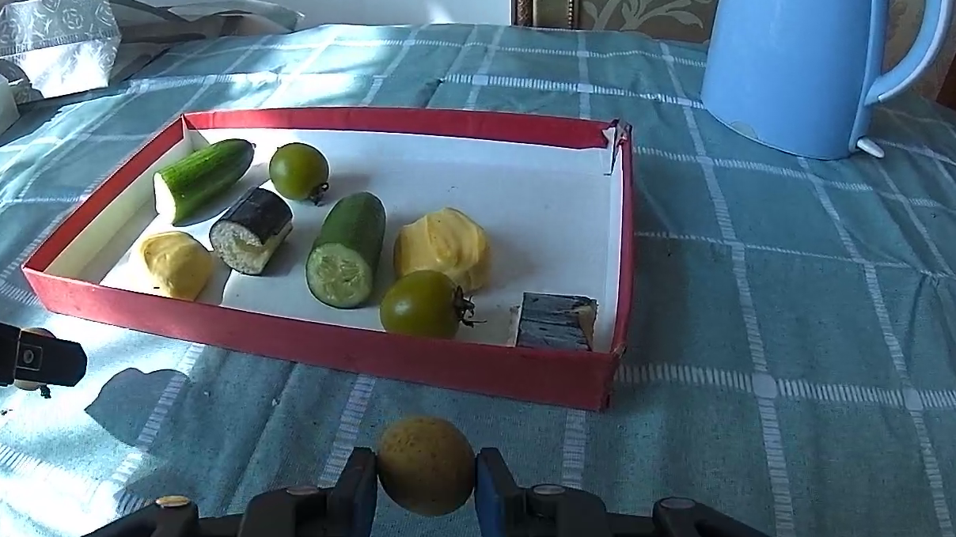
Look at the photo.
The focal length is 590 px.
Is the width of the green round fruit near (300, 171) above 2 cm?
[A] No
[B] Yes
B
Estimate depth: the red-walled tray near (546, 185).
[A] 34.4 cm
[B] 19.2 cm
A
